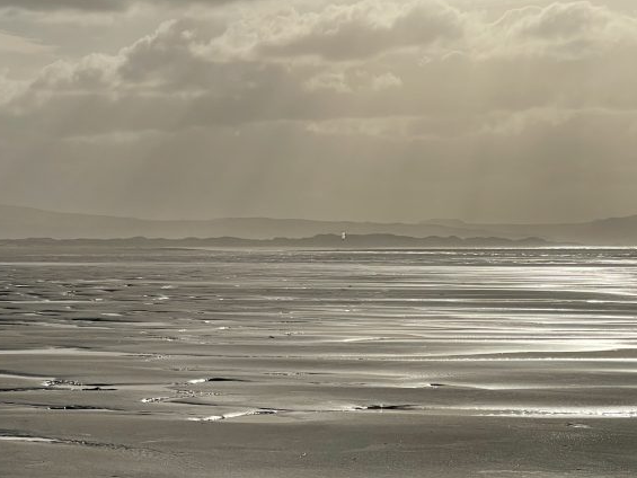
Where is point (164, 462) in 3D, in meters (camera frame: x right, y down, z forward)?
(-1.14, 1.66, 8.56)

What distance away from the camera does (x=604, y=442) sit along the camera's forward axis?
974 centimetres

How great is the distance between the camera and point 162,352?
1687 centimetres

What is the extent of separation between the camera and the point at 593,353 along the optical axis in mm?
17523

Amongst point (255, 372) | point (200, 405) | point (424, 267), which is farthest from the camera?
point (424, 267)

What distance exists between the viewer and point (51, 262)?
6878 cm

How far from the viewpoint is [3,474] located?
799 centimetres

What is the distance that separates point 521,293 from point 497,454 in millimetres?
27007

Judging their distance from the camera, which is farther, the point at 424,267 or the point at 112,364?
the point at 424,267

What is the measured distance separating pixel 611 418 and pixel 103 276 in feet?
122

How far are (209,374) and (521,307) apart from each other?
16166 millimetres

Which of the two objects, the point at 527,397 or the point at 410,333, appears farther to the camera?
the point at 410,333

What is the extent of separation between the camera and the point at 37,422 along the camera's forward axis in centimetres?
1034

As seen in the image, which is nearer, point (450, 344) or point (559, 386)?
point (559, 386)

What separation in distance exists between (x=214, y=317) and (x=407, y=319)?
159 inches

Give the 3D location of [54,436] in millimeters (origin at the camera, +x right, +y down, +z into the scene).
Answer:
(-2196, 1648, 9590)

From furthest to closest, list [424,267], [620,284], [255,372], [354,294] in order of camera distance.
[424,267] → [620,284] → [354,294] → [255,372]

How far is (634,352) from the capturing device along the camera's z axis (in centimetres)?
1781

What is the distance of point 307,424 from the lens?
1045 cm

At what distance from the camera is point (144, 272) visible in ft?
173

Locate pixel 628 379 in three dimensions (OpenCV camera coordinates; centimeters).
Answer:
(373, 169, 1423)

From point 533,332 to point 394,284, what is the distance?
2000 centimetres

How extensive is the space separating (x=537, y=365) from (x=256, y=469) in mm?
8030
